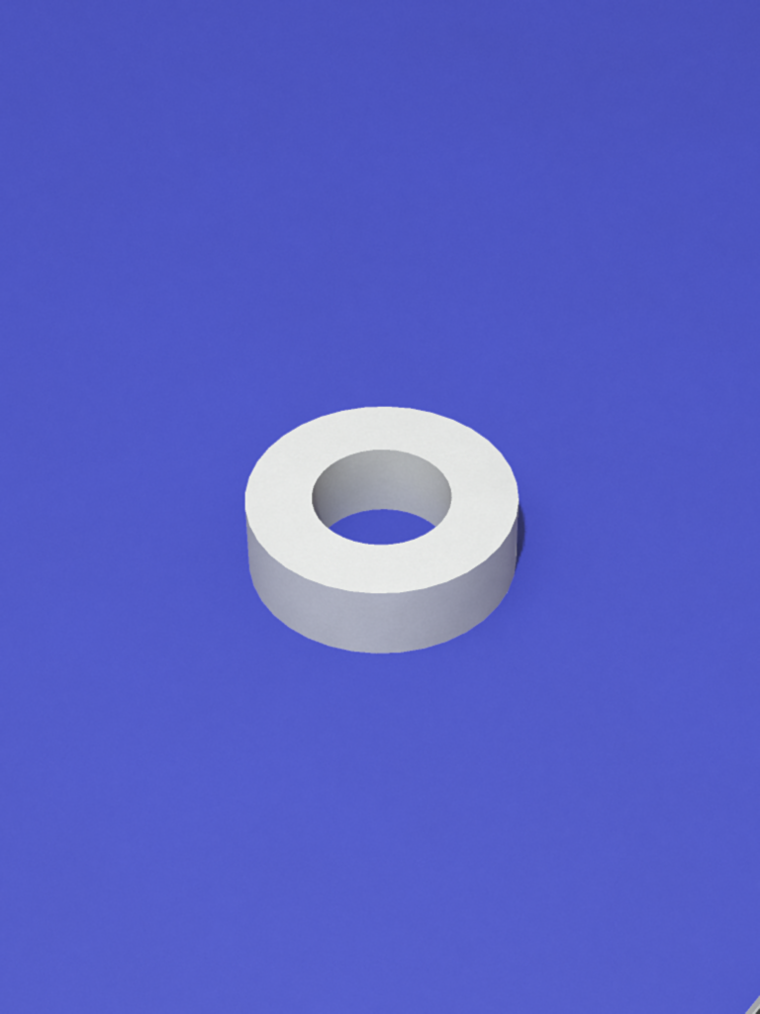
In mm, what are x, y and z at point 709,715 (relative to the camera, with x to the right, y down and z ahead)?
(72, 45, 532)

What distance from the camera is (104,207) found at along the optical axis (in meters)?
0.670

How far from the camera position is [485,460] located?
564mm

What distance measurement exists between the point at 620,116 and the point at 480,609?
0.206 m

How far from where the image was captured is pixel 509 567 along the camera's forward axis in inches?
21.86

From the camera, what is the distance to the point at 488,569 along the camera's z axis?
1.784 ft

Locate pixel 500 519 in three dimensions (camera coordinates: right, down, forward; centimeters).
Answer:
(2.7, 0.3, 55.0)

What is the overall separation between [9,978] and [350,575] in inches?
4.58

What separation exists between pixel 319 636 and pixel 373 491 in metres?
0.045

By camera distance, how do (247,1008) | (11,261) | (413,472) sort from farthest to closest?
(11,261), (413,472), (247,1008)

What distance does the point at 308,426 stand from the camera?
0.574 m

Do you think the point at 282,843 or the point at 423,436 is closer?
the point at 282,843

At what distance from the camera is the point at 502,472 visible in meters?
0.561

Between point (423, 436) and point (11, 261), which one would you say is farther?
point (11, 261)

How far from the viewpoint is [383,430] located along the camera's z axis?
572 mm

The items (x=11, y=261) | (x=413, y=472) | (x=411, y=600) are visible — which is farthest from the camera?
(x=11, y=261)

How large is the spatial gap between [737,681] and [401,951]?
0.104 meters

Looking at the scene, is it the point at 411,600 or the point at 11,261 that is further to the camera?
the point at 11,261

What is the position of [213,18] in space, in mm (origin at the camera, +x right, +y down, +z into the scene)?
(-50, -148, 739)

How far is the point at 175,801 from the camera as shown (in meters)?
0.515

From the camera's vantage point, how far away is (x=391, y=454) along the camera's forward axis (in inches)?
22.36

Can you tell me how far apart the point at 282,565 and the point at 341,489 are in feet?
0.125

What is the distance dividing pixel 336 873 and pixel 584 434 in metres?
0.148
